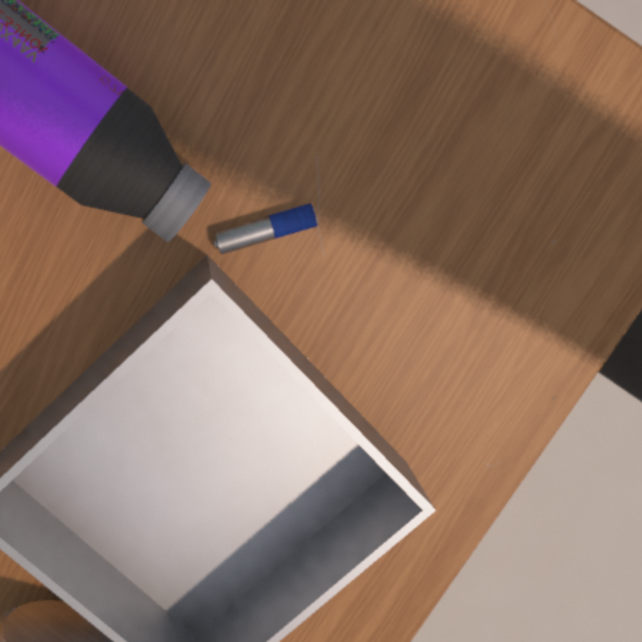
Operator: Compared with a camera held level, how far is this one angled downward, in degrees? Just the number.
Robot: 73
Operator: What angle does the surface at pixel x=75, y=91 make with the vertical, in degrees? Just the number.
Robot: 60
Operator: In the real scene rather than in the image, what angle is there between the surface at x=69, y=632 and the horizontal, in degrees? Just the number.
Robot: 90
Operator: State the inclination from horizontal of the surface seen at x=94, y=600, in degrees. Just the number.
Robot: 90
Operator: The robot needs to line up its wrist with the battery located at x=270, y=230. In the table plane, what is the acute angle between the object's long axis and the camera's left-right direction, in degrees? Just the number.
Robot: 14
